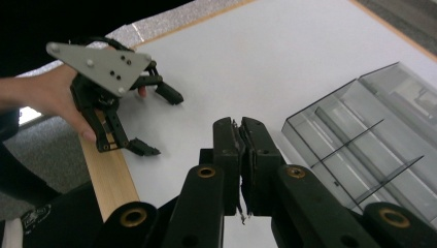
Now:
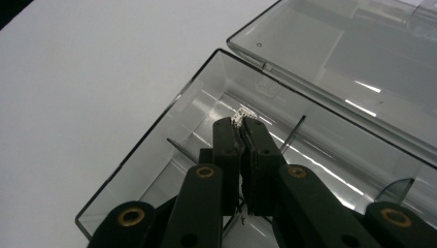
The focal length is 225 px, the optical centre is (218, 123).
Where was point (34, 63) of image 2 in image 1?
[230, 45]
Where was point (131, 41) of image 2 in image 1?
[290, 56]
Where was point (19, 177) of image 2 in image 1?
[219, 99]
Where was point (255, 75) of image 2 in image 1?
[367, 95]
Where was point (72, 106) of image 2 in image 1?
[252, 76]
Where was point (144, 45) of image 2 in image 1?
[297, 61]
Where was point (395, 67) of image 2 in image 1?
[426, 119]
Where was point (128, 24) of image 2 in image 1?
[289, 46]
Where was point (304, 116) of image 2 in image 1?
[383, 119]
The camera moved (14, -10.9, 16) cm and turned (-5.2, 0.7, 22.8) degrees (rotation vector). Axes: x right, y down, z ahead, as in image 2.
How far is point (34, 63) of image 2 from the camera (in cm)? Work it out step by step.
Same point in image 1: (230, 45)
Lens distortion: small
Corrected for the turn = (230, 45) rotated by (5.2, -0.7, -22.8) degrees = (191, 24)
Disparity in x = 191 − 34 = 157 px
Pixels from centre = 191 − 218 = -27 px
Depth = (focal length × move right − pixels from centre × move ahead) ÷ disparity = (225 × 14 − (-27) × 16) ÷ 157 = (3150 − (-432)) ÷ 157 = 3582 ÷ 157 = 22.8 cm
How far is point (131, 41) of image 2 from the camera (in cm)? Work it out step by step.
Same point in image 1: (290, 56)
Lens distortion: small
Corrected for the turn = (290, 56) rotated by (5.2, -0.7, -22.8) degrees = (253, 11)
Disparity in x = 253 − 131 = 122 px
Pixels from centre = 253 − 218 = 35 px
Depth = (focal length × move right − pixels from centre × move ahead) ÷ disparity = (225 × 14 − 35 × 16) ÷ 122 = (3150 − 560) ÷ 122 = 2590 ÷ 122 = 21.2 cm
